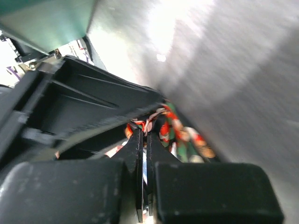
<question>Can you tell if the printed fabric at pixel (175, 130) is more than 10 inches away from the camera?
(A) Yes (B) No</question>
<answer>B</answer>
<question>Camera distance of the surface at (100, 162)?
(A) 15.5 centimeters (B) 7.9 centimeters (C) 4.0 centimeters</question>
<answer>C</answer>
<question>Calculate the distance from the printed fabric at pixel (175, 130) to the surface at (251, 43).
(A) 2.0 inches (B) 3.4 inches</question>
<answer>B</answer>
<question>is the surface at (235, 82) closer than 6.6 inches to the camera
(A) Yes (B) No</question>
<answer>A</answer>
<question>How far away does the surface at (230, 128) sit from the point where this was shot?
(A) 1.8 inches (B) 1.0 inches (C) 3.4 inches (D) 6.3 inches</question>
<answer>C</answer>
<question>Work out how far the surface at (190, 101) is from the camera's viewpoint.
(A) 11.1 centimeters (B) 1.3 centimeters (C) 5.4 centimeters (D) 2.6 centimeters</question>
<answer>A</answer>
